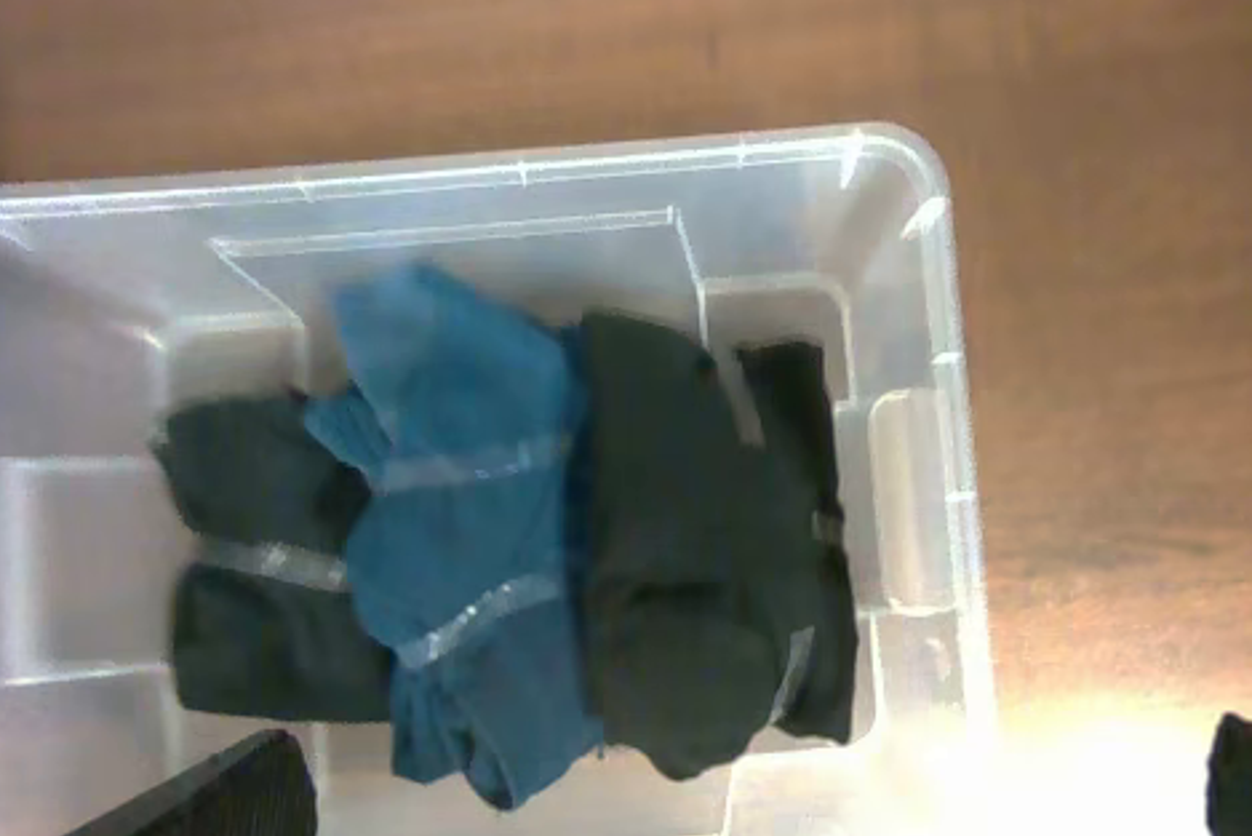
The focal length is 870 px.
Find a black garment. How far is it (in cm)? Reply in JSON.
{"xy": [716, 594], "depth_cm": 34.4}
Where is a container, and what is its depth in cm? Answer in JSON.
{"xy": [94, 300], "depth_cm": 38.9}
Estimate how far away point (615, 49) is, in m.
0.470
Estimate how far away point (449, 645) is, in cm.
36.0
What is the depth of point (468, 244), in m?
0.367
